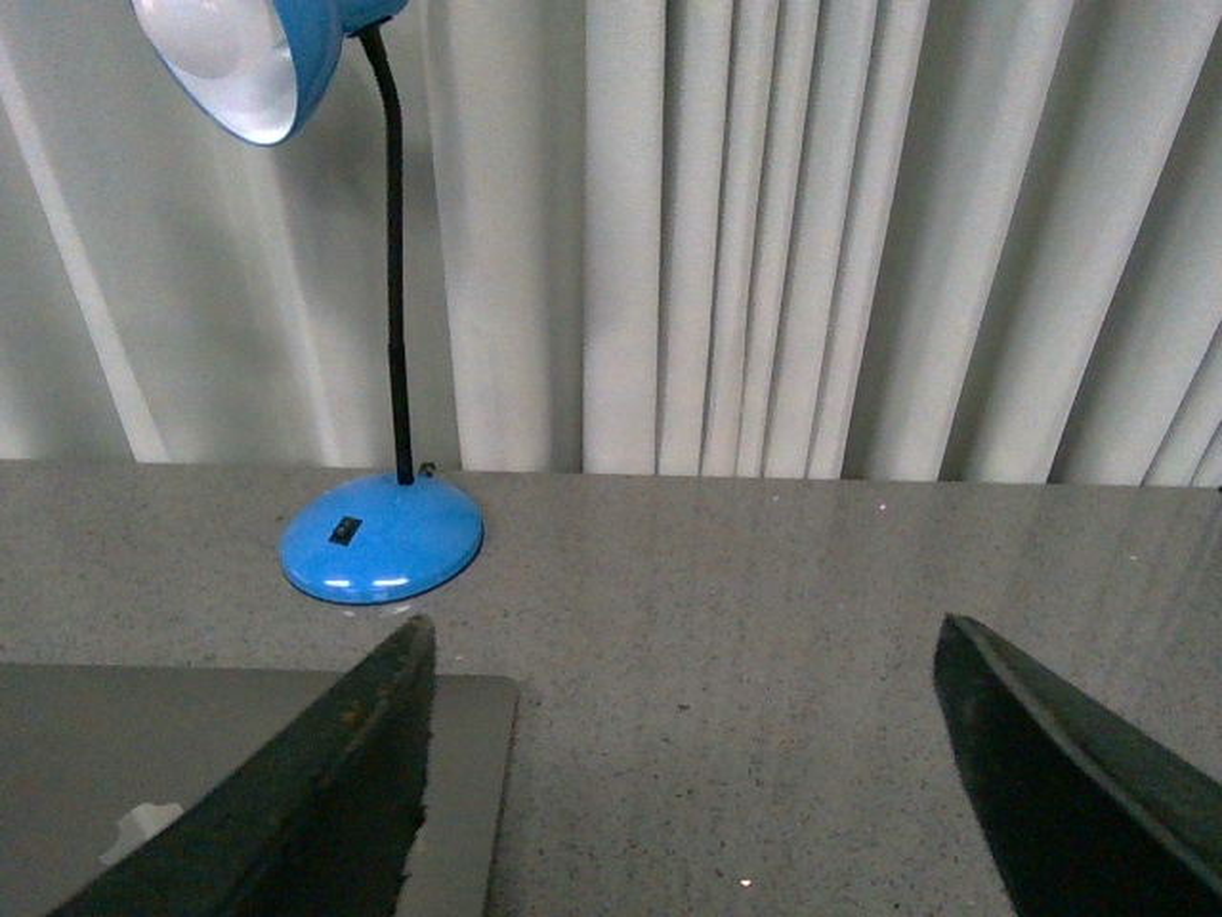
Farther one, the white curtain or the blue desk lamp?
I'd go with the white curtain.
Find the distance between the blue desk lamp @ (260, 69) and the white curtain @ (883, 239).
That's roughly 38.7 centimetres.
